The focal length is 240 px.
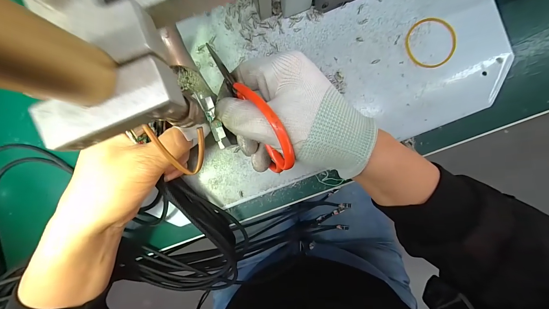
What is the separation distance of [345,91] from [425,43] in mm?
88

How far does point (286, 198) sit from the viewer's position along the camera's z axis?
257 mm

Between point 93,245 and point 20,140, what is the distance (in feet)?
0.603

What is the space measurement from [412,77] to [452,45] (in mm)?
47

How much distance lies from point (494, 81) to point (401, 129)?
3.71 inches

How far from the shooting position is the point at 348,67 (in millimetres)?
237

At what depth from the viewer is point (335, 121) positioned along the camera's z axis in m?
0.160

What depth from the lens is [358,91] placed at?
0.776ft

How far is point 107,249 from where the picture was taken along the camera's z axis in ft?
0.648

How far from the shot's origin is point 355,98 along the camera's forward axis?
0.236 m

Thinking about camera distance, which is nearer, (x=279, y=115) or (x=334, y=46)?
(x=279, y=115)

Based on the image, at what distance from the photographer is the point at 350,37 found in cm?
23.6

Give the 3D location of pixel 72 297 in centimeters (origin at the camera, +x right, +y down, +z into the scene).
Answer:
(-15.5, 11.0, 18.7)

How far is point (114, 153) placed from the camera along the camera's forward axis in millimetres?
170

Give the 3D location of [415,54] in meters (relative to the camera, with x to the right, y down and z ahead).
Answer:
(0.136, -0.096, 0.234)

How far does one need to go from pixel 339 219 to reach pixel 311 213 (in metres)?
0.060

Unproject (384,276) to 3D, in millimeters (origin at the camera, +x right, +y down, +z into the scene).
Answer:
(188, 209, 414)

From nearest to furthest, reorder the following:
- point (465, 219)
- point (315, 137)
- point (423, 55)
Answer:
point (315, 137)
point (465, 219)
point (423, 55)

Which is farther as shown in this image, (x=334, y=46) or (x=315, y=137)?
(x=334, y=46)

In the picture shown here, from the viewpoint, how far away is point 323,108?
0.529 feet

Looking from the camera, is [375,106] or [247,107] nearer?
[247,107]

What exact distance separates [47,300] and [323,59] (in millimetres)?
297

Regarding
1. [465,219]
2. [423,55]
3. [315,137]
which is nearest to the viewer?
[315,137]
